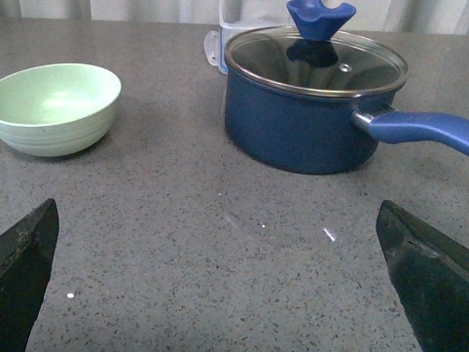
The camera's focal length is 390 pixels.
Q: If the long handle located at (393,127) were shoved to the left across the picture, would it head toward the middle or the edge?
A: the middle
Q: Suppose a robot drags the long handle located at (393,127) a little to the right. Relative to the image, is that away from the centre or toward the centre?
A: away from the centre
